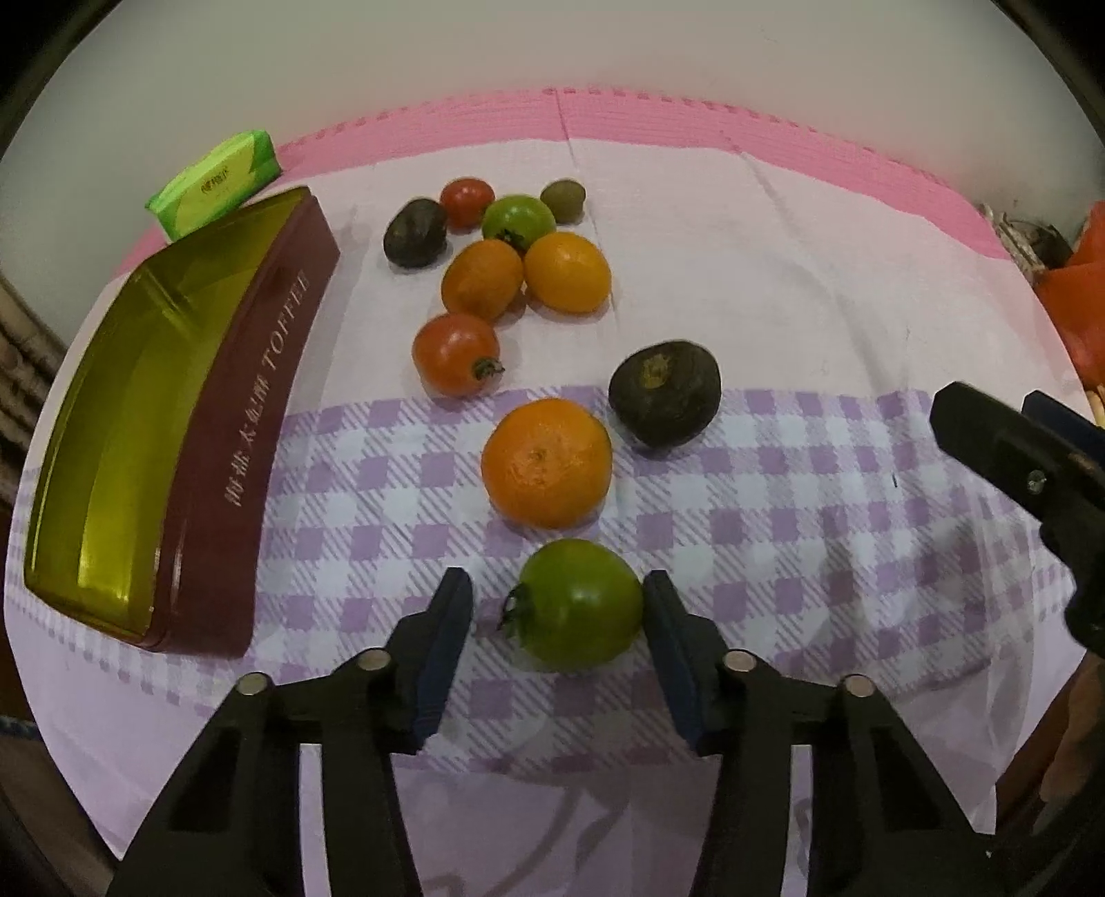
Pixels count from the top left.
Is the orange fruit at (546, 465) more than 60mm wide, edge to edge? No
What distance is the orange fruit at (546, 465) from the camera at? 116mm
Let me know the depth of the green fruit at (573, 611). 99mm
Estimate the real-world distance between the dark brown fruit at (665, 390) and the orange fruit at (546, 465). 48mm
